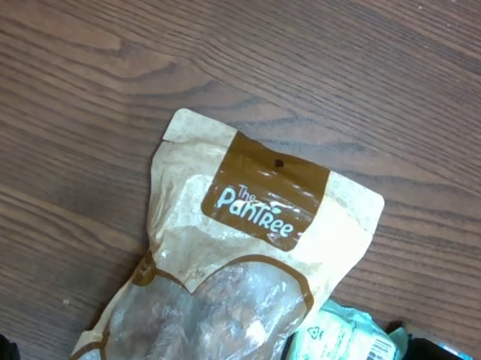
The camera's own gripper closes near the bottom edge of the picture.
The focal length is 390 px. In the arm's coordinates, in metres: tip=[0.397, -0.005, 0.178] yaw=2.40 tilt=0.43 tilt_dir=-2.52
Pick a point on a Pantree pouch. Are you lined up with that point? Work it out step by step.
Pantree pouch: at (260, 221)
Where the gripper would land: (179, 264)
Gap right in the image ≈ 0.051 m
Gap up in the image ≈ 0.027 m
Image right, in the arm's axes = (cos(yaw), sin(yaw)) = (cos(2.40), sin(2.40)) = (-0.737, 0.675)
Image up, in the arm's axes = (-sin(yaw), cos(yaw)) = (-0.675, -0.737)
Move = gap right × image right + gap up × image up = 0.051 × (-0.737, 0.675) + 0.027 × (-0.675, -0.737) = (-0.056, 0.015) m
Goal = tip + move = (0.397, -0.005) + (-0.056, 0.015) = (0.341, 0.010) m
Distance to move = √((-0.056)² + 0.015²) = 0.058 m
Lined up (within 0.02 m)? 0.058 ≥ 0.02, so no
